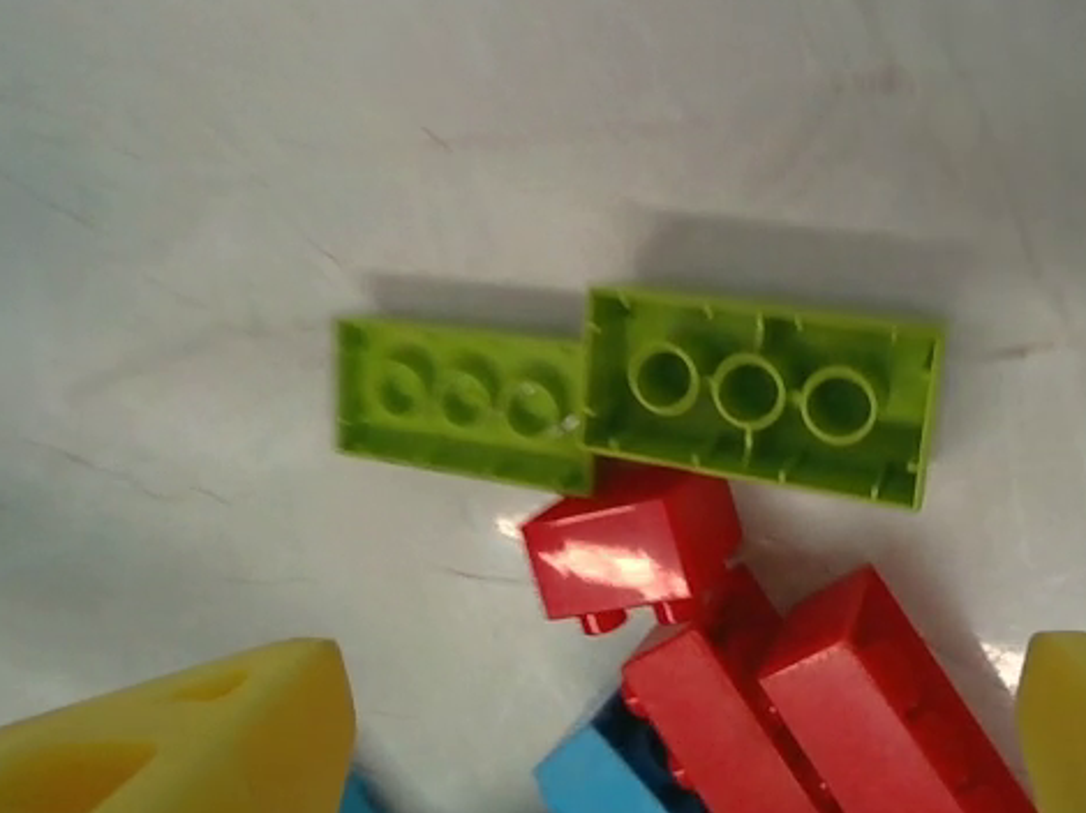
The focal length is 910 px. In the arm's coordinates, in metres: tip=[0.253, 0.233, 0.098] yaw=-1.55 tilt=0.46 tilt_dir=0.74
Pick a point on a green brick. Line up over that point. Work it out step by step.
Green brick: at (735, 389)
Going straight down, the gripper lands at: (805, 495)
Gap right in the picture ≈ -0.013 m
Gap up in the picture ≈ 0.017 m
Picture right, in the arm's axes = (cos(yaw), sin(yaw)) = (cos(-1.55), sin(-1.55)) = (0.021, -1.000)
Picture up, in the arm's axes = (-sin(yaw), cos(yaw)) = (1.000, 0.021)
Move = gap right * picture right + gap up * picture up = -0.013 * (0.021, -1.000) + 0.017 * (1.000, 0.021) = (0.017, 0.013) m
Target = tip + move = (0.253, 0.233) + (0.017, 0.013) = (0.270, 0.246) m
Distance to move = sqrt(0.017^2 + 0.013^2) = 0.021 m
Lined up before moving (within 0.02 m)? 0.021 >= 0.02, so no
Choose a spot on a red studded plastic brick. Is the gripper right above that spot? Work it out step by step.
Red studded plastic brick: at (853, 682)
Going straight down, the gripper lands at: (805, 495)
Gap right in the picture ≈ 0.010 m
Gap up in the picture ≈ -0.029 m
Picture right, in the arm's axes = (cos(yaw), sin(yaw)) = (cos(-1.55), sin(-1.55)) = (0.021, -1.000)
Picture up, in the arm's axes = (-sin(yaw), cos(yaw)) = (1.000, 0.021)
Move = gap right * picture right + gap up * picture up = 0.010 * (0.021, -1.000) + (-0.029) * (1.000, 0.021) = (-0.029, -0.011) m
Target = tip + move = (0.253, 0.233) + (-0.029, -0.011) = (0.224, 0.222) m
Distance to move = sqrt((-0.029)^2 + (-0.011)^2) = 0.031 m
Lined up (within 0.02 m)? 0.031 >= 0.02, so no
